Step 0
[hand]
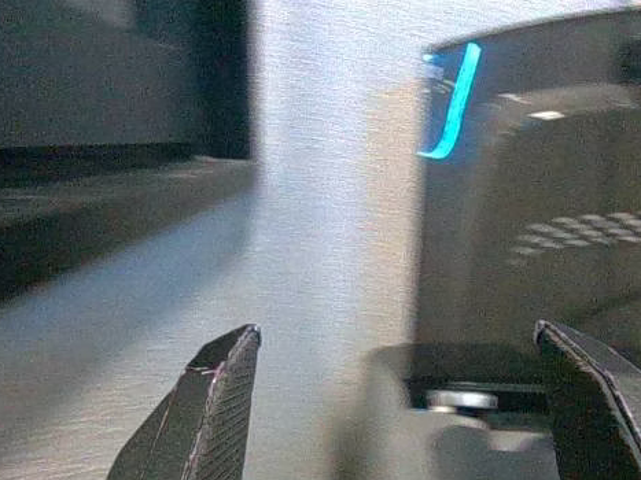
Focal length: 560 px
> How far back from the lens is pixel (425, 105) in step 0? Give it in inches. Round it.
16 in
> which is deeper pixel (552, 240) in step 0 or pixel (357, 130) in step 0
pixel (357, 130) in step 0
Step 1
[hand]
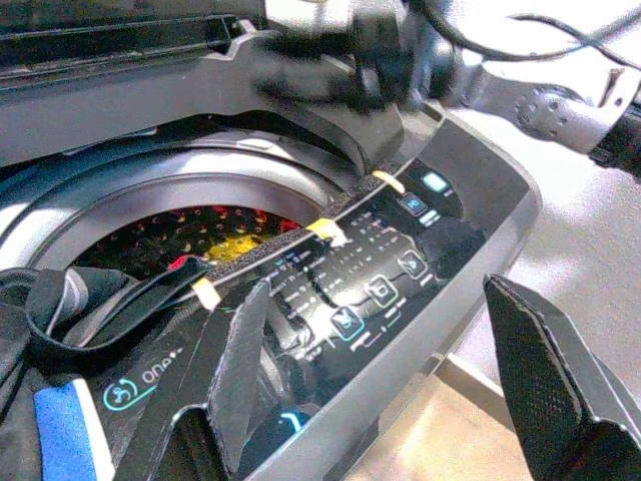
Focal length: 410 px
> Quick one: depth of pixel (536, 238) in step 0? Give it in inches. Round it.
15 in
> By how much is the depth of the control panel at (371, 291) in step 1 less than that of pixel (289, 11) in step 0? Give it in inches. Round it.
11 in
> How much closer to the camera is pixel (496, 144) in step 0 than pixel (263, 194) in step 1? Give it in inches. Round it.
7 in
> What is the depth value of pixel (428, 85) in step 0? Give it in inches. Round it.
16 in
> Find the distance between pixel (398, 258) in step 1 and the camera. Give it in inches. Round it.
10 in
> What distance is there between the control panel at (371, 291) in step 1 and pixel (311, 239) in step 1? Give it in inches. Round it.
2 in
